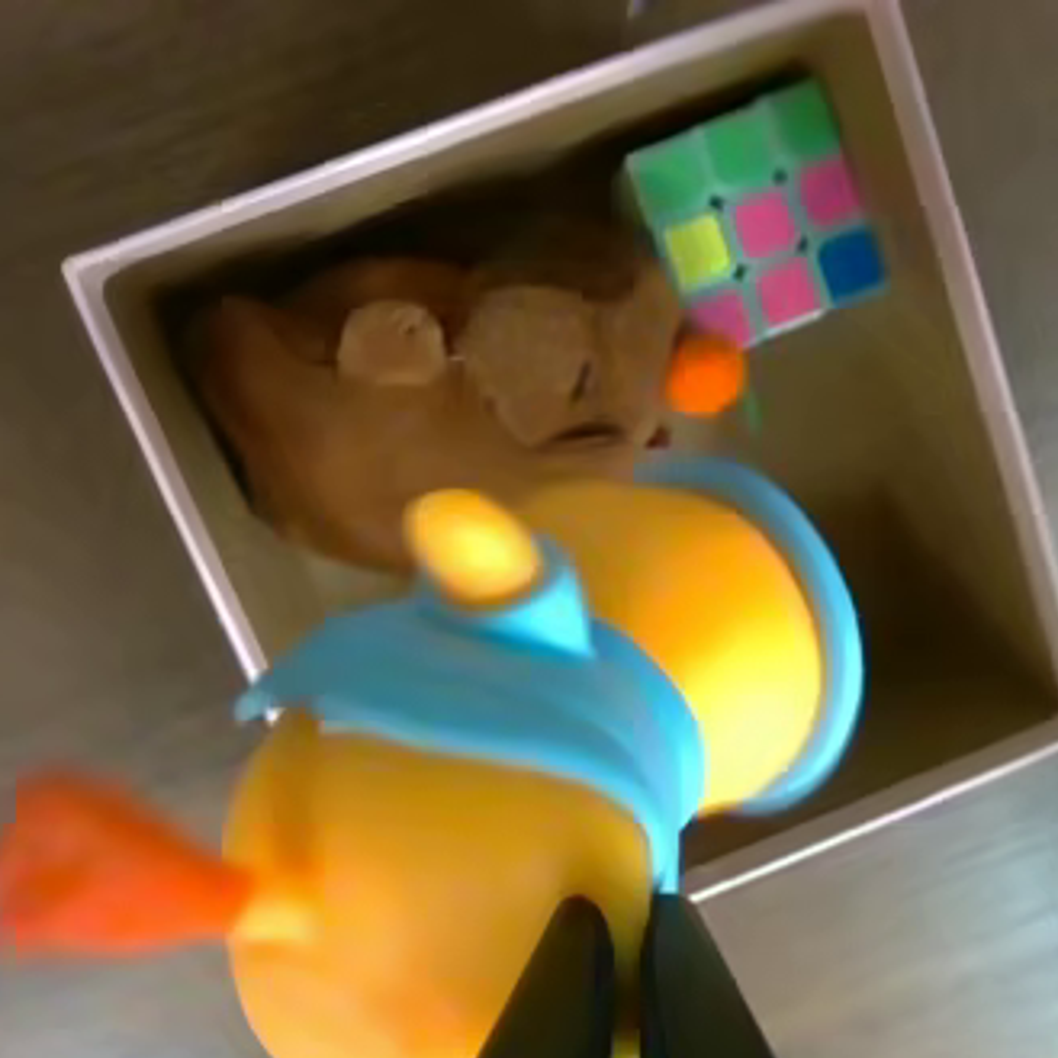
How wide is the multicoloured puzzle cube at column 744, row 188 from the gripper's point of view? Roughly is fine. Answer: 5 centimeters
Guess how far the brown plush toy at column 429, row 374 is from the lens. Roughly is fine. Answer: 25 centimeters
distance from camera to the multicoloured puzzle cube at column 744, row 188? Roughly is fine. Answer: 27 centimeters
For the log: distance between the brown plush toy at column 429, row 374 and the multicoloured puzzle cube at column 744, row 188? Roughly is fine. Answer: 10 centimeters
